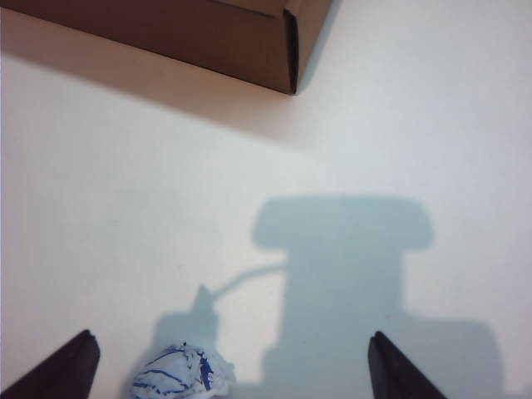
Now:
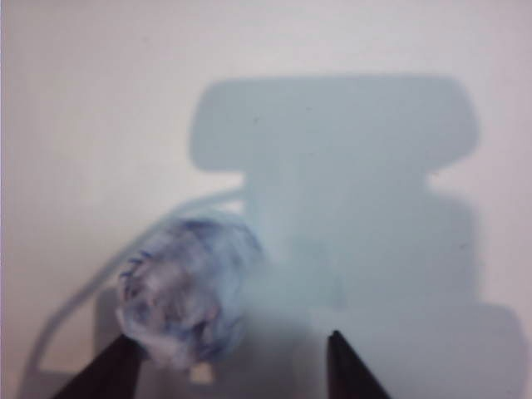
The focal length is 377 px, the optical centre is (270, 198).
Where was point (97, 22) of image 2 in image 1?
[88, 212]
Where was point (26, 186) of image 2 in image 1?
[35, 314]
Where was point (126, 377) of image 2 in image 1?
on the gripper
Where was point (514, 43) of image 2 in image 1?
[324, 217]
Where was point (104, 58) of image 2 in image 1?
[91, 233]
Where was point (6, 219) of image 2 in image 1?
[20, 336]
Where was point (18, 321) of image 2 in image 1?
out of view
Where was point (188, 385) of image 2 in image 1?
out of view
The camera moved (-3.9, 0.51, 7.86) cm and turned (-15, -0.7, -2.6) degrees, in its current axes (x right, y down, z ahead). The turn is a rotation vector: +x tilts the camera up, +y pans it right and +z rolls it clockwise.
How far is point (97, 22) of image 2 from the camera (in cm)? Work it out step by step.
In image 1: (88, 212)
Lens distortion: small
With the camera's turn undone = (88, 212) rotated by (15, 0.7, 2.6) degrees = (91, 104)
Parallax in y = 104 − 22 = 82 px
Pixels from centre = 104 − 198 = -94 px
Depth = (focal length × move down − pixels from centre × move ahead) / parallax = (377 × 0.51 − (-94) × 7.86) / 82 = (192.27 − (-738.84)) / 82 = 931.11 / 82 = 11.4 cm
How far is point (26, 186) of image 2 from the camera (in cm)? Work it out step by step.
In image 1: (35, 314)
Lens distortion: small
With the camera's turn undone = (35, 314) rotated by (15, 0.7, 2.6) degrees = (48, 201)
Parallax in x = 48 − 26 = 22 px
Pixels from centre = 48 − 270 = -222 px
Depth = (focal length × move right − pixels from centre × move ahead) / parallax = (377 × (-3.9) − (-222) × 7.86) / 22 = (-1470.3 − (-1744.92)) / 22 = 274.62 / 22 = 12.5 cm
